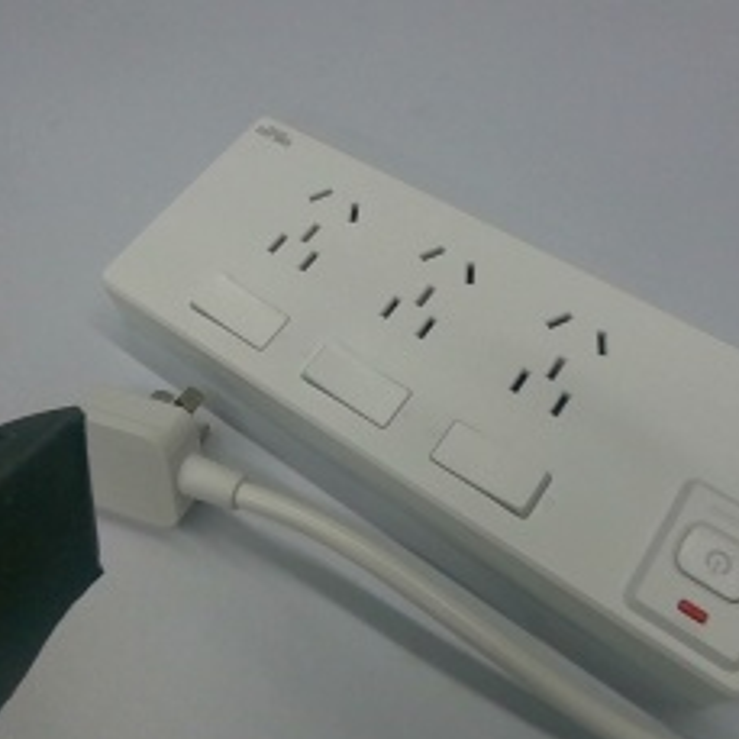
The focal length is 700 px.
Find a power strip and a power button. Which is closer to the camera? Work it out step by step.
Power strip: pixel (440, 388), depth: about 19.6 cm
Power button: pixel (711, 563), depth: about 16.7 cm
Comparison: 16.7 < 19.6
Closer to the camera: power button
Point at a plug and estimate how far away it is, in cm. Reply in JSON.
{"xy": [133, 456], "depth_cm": 18.8}
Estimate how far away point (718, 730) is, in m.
0.17
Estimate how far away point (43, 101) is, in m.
0.30
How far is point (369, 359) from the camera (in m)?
0.20
